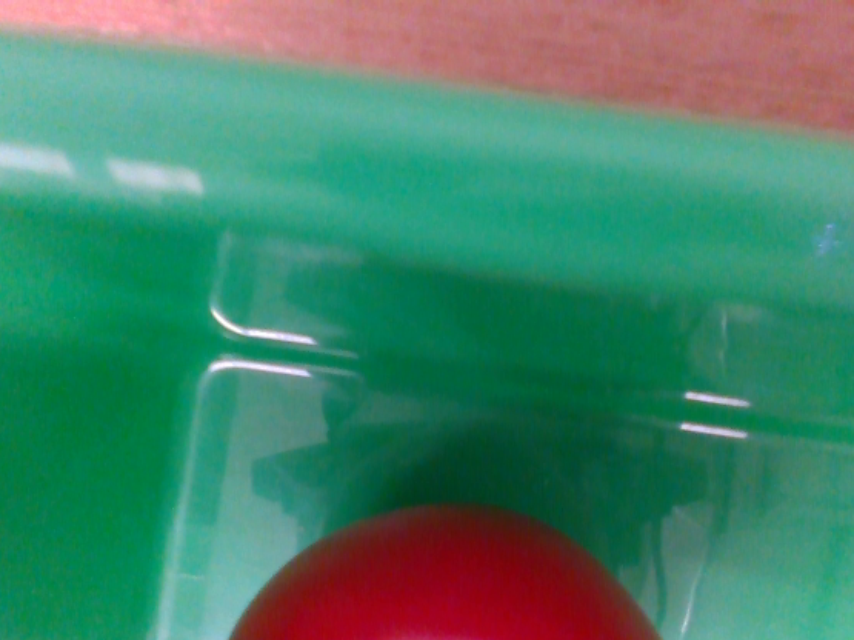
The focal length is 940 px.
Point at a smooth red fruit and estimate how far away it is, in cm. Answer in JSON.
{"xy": [425, 622], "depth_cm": 12.7}
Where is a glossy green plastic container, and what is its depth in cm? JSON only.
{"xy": [271, 306], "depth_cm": 19.2}
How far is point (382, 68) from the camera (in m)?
0.192
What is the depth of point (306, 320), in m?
0.192
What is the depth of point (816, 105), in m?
0.189
